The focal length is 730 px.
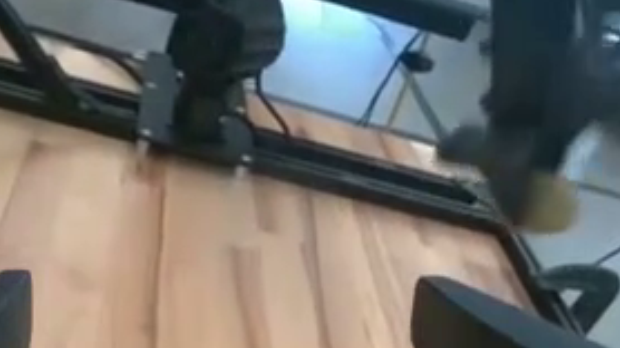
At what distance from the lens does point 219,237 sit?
26.18 inches

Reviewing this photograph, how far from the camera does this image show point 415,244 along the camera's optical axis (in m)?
0.791

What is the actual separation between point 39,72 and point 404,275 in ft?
1.358

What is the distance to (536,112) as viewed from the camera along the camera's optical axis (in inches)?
21.30

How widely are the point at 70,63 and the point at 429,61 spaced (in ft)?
2.595

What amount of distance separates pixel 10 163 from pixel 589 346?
2.051 feet

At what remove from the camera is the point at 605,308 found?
821mm

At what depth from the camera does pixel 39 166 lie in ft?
2.116

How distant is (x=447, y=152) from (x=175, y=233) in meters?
0.249

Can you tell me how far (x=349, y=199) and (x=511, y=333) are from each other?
73.0cm

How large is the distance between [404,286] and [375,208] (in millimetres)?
124

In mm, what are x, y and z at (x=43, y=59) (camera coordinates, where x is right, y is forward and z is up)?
(-265, 686, 115)

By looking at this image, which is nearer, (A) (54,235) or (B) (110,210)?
(A) (54,235)

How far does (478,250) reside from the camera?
83.4 cm

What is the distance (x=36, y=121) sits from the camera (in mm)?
703

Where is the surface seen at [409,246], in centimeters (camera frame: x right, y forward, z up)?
(9.8, 78.1, -7.5)

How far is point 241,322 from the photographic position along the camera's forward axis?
0.584m

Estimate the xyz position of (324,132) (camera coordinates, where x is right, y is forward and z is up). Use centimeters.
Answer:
(1.4, 91.8, 5.1)

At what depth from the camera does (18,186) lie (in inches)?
24.01
